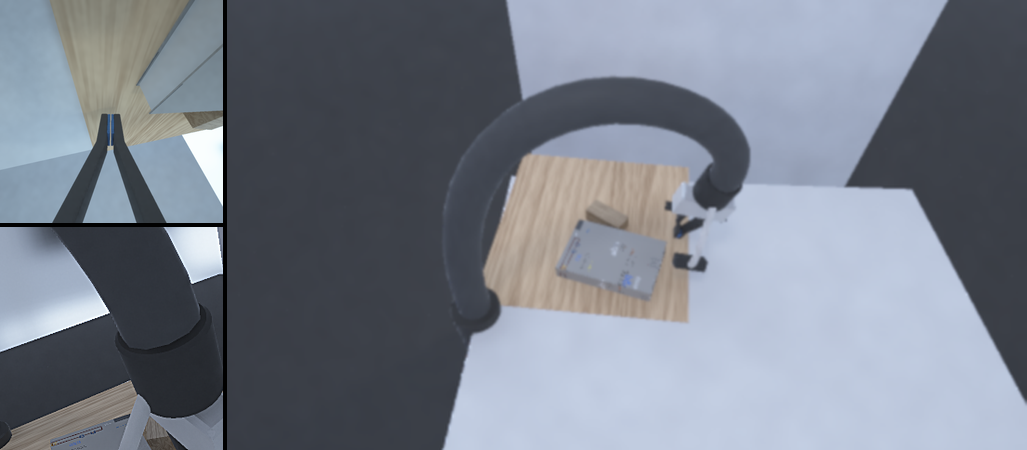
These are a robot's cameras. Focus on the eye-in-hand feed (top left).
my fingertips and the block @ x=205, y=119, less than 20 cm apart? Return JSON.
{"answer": true}
